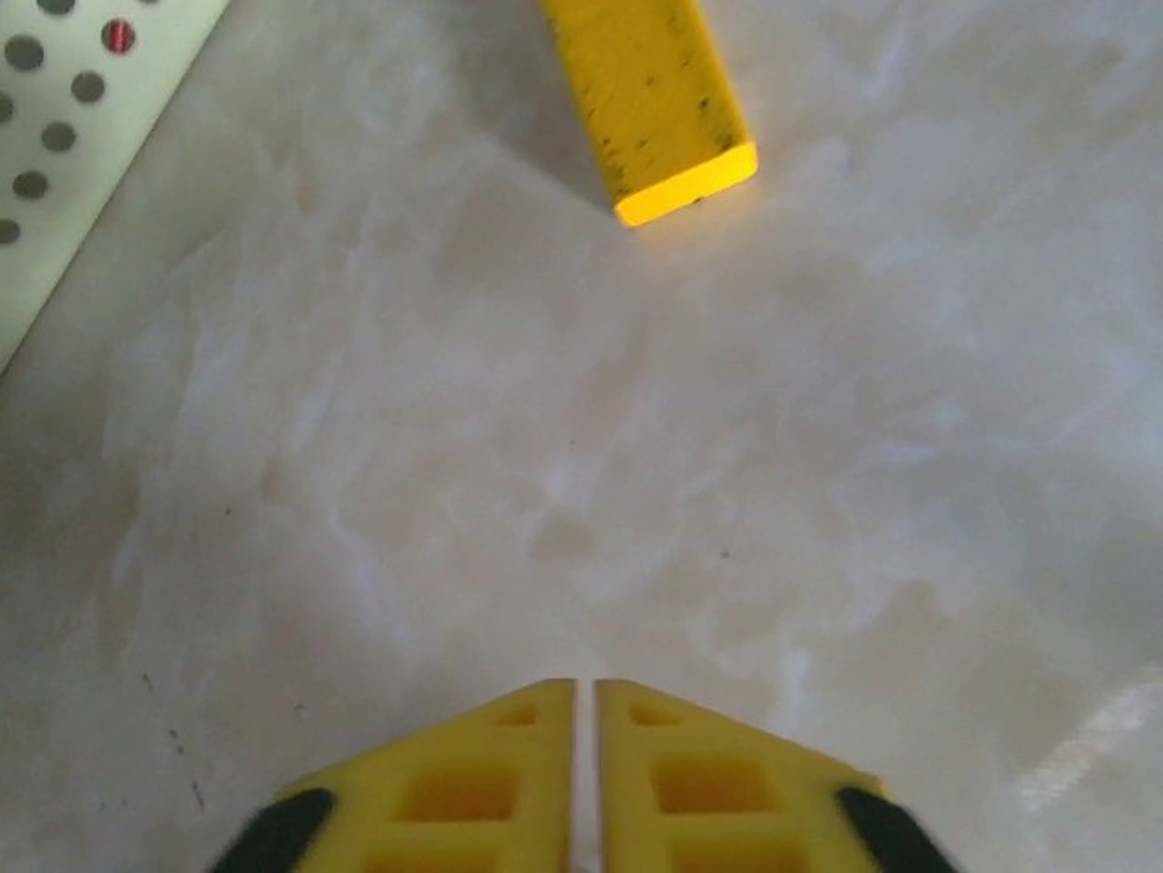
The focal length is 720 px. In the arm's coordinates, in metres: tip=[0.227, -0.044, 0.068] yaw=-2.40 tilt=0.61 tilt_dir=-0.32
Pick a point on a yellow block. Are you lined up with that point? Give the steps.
Yellow block: at (655, 91)
Spot straight below the gripper: (676, 633)
Gap right in the picture ~ 0.000 m
Gap up in the picture ~ 0.108 m
Picture right, in the arm's axes = (cos(yaw), sin(yaw)) = (cos(-2.40), sin(-2.40)) = (-0.737, -0.675)
Picture up, in the arm's axes = (-sin(yaw), cos(yaw)) = (0.675, -0.737)
Move = gap right * picture right + gap up * picture up = 0.000 * (-0.737, -0.675) + 0.108 * (0.675, -0.737) = (0.073, -0.080) m
New position = tip + move = (0.227, -0.044) + (0.073, -0.080) = (0.300, -0.124) m
Length of the move = sqrt(0.073**2 + (-0.080)**2) = 0.108 m
Lined up (within 0.02 m)? 0.108 >= 0.02, so no
